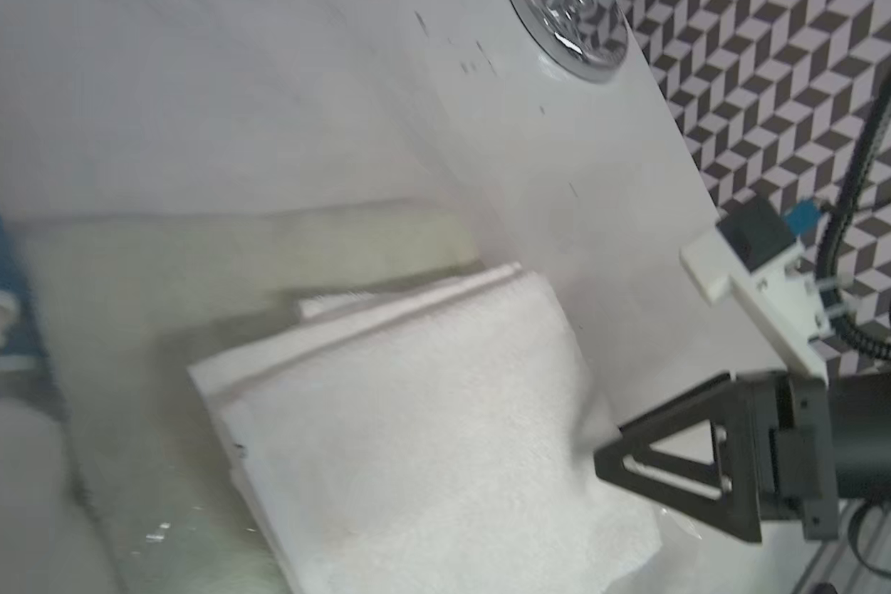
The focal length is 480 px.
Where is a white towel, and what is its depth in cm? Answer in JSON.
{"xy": [442, 522], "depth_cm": 20.6}
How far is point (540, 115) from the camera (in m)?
0.45
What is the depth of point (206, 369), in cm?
17.3
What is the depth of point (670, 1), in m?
0.55
